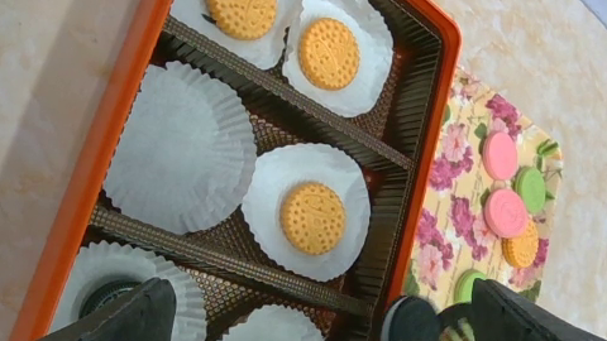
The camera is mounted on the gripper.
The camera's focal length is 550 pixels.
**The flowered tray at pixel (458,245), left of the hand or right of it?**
That's right.

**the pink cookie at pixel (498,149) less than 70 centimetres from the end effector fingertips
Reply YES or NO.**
YES.

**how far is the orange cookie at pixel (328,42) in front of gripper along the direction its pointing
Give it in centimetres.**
Approx. 25.5 centimetres.

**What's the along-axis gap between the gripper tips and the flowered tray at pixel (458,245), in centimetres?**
I'd say 20.4 centimetres.

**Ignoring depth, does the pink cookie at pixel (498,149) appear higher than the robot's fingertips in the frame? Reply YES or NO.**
YES.

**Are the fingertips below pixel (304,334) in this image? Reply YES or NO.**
NO.

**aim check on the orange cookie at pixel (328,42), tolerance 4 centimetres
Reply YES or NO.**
NO.

